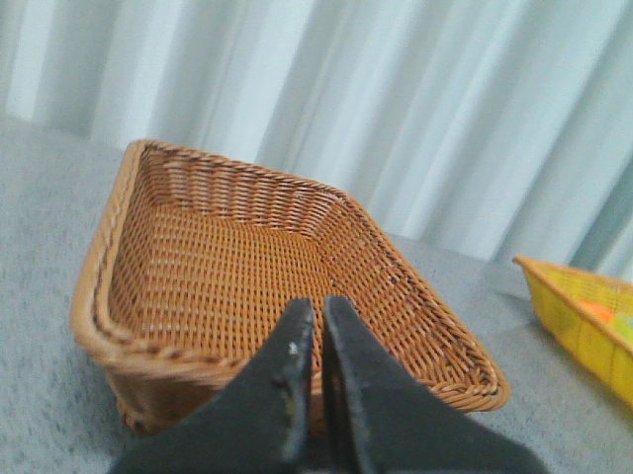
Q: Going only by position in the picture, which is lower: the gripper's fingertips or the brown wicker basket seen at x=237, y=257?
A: the gripper's fingertips
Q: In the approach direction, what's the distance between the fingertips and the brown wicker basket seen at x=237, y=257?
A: 11.5 inches
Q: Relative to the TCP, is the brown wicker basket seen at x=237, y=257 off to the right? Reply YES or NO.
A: NO
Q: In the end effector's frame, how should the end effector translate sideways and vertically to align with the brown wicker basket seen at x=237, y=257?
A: 2.6 inches left and 4.4 inches down
